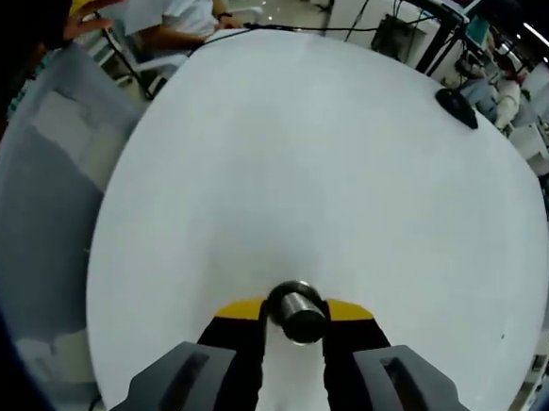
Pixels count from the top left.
(1) Tell me the distance from the viewpoint to the large steel bolt at x=298, y=310.
(A) 0.052 m (B) 0.076 m
Solution: (B) 0.076 m
(2) Is the surface at x=155, y=123 or is the surface at x=320, y=219 the farther one from the camera?
(A) the surface at x=320, y=219 (B) the surface at x=155, y=123
Solution: (B) the surface at x=155, y=123
(3) Measure the large steel bolt at x=298, y=310 to the surface at x=310, y=363, straight line.
(A) 0.088 m (B) 0.049 m
Solution: (A) 0.088 m
(4) Could you work out the distance between the surface at x=155, y=123 and the surface at x=123, y=172?
(A) 0.042 m (B) 0.067 m
Solution: (B) 0.067 m
(5) What's the depth of the surface at x=301, y=265 in this frame?
(A) 0.093 m (B) 0.142 m (C) 0.332 m (D) 0.217 m
Solution: (B) 0.142 m
(6) Which is farther away in this picture, the surface at x=198, y=89 or the surface at x=310, y=363?
(A) the surface at x=198, y=89 (B) the surface at x=310, y=363
Solution: (A) the surface at x=198, y=89
